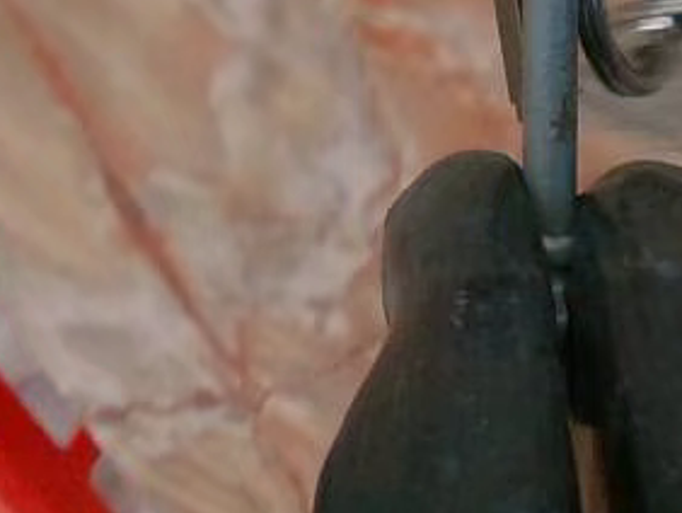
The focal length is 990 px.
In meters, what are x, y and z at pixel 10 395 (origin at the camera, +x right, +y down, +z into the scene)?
(-0.279, 0.118, 0.896)

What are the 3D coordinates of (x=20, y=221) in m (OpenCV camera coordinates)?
(-0.142, -0.016, 0.461)

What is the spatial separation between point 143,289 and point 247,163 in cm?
12.2

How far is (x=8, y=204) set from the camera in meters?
0.455

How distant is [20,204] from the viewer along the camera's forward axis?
17.74 inches

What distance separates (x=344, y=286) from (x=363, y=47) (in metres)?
0.118

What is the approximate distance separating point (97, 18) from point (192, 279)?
0.130m

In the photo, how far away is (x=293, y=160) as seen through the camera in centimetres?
34.3

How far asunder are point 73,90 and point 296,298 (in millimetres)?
117

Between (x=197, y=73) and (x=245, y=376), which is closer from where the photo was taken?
(x=197, y=73)

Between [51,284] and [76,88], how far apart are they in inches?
5.70

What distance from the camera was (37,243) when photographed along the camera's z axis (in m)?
0.469

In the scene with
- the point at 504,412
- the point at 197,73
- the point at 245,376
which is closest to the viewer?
the point at 504,412

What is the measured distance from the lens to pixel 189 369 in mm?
490

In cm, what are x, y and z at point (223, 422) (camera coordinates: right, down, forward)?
(-5.8, 8.3, 51.5)

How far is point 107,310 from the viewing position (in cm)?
48.6

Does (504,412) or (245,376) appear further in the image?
(245,376)

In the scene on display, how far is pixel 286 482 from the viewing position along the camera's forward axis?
53.4 centimetres

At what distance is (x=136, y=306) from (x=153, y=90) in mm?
145

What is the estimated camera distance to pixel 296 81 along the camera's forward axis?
0.315m

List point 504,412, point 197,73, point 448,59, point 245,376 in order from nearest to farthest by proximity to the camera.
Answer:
point 504,412 < point 448,59 < point 197,73 < point 245,376

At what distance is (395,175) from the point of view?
32.4 centimetres
